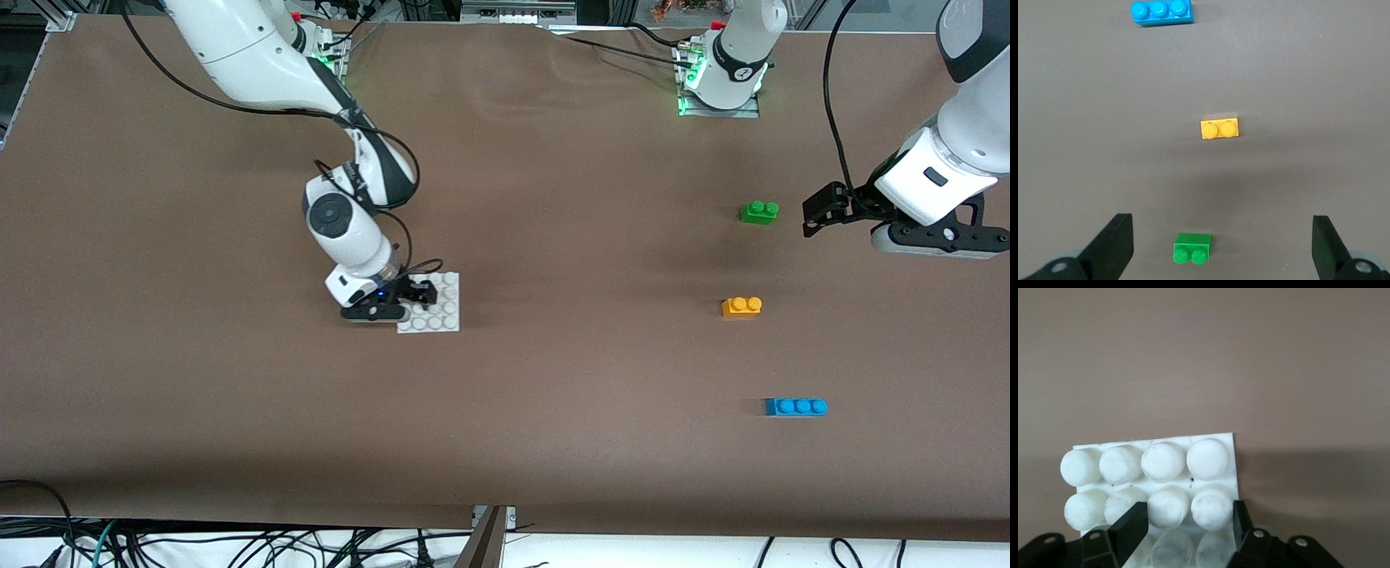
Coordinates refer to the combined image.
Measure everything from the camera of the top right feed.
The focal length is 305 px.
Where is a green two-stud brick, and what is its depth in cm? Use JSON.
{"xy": [1192, 247], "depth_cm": 53.5}
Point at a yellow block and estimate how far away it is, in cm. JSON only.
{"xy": [1219, 127], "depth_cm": 51.3}
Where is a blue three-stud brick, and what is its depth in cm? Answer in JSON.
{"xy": [1161, 11], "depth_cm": 48.6}
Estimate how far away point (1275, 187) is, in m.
0.565
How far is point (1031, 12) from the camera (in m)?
0.528
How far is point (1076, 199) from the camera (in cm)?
56.5
